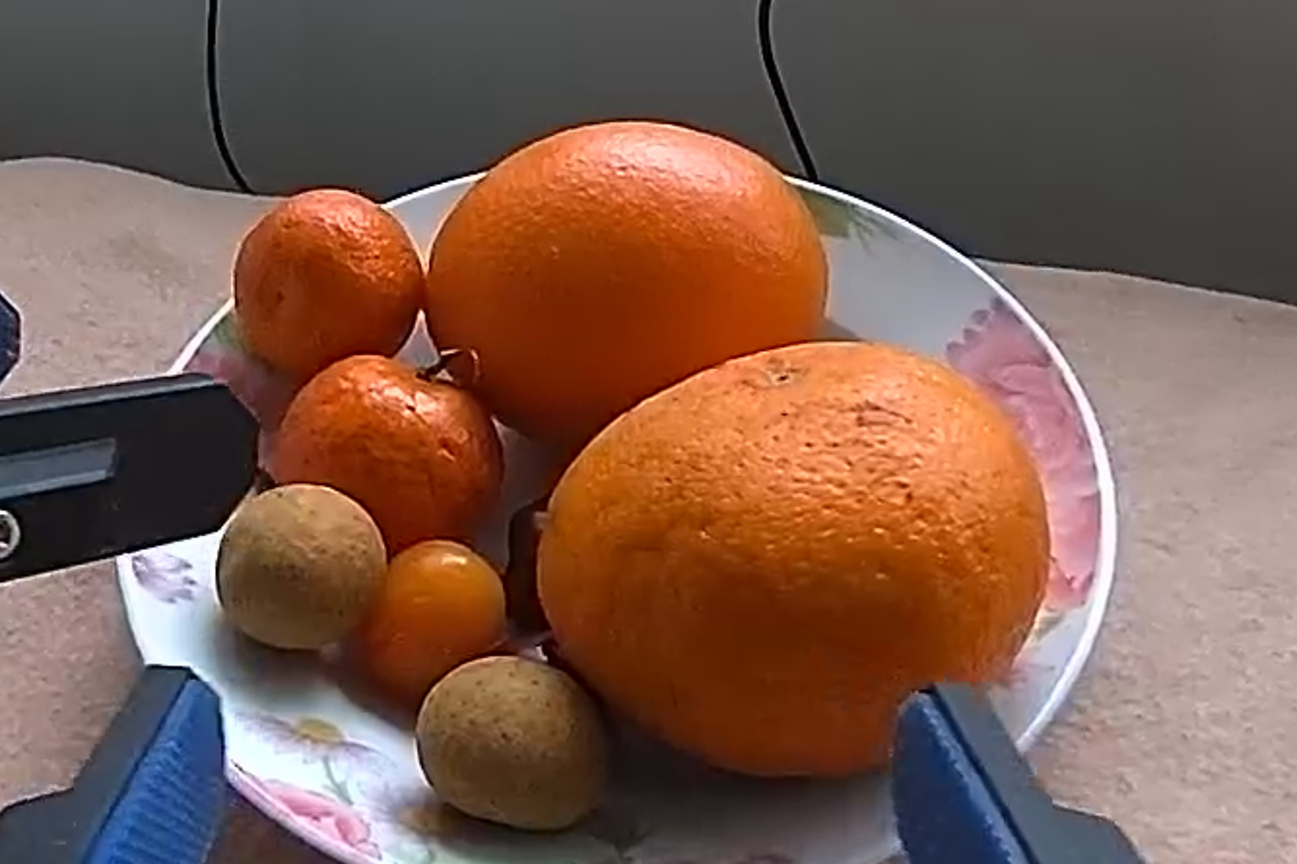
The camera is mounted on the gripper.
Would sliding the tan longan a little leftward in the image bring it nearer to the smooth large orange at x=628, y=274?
No
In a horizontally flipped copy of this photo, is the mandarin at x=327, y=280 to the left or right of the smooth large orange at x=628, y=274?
Right
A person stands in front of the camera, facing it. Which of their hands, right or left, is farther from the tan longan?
Left
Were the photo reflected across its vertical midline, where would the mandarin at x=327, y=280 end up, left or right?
Right
